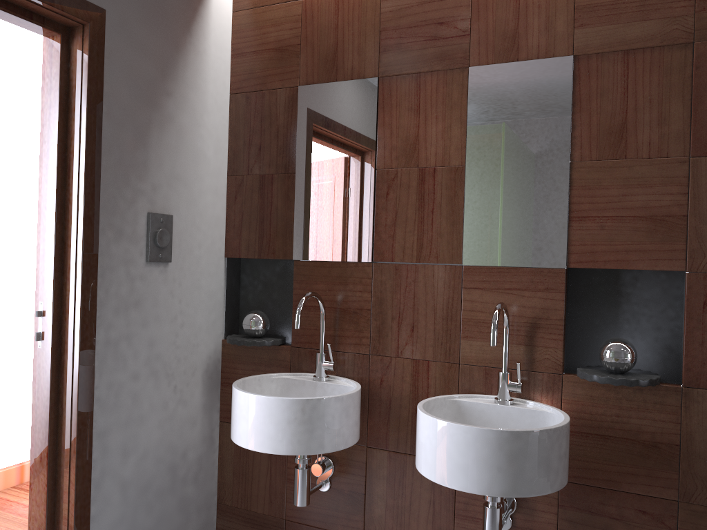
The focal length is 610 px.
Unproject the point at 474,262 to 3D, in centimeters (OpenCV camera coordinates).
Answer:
(38, -1, 195)

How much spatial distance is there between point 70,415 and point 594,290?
1620 millimetres

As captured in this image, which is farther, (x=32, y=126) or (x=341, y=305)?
(x=32, y=126)

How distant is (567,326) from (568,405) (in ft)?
0.84

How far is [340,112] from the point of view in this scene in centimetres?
216

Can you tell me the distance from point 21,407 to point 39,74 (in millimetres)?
1835

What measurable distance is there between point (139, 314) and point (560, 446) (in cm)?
133

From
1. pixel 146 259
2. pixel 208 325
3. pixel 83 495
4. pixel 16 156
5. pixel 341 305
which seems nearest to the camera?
pixel 83 495

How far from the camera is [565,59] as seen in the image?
183cm

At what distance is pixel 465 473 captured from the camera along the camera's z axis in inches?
60.4

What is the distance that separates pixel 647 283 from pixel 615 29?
75cm

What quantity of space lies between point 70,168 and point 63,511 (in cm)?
101

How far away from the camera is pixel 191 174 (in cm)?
219

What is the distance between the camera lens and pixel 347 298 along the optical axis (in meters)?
2.14

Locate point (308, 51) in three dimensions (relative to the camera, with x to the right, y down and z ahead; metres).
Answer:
(-0.16, -0.78, 2.22)

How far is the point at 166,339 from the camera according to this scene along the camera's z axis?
2.10m

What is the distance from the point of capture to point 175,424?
7.07 ft

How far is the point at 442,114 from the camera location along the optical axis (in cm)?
200

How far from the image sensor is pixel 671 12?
5.63 feet

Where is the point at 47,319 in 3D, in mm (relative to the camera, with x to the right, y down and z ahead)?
(-896, 159, 1792)

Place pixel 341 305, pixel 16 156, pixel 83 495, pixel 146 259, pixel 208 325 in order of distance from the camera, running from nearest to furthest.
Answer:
pixel 83 495 → pixel 146 259 → pixel 341 305 → pixel 208 325 → pixel 16 156

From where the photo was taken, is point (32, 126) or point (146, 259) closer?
point (146, 259)

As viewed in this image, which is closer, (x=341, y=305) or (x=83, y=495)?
(x=83, y=495)
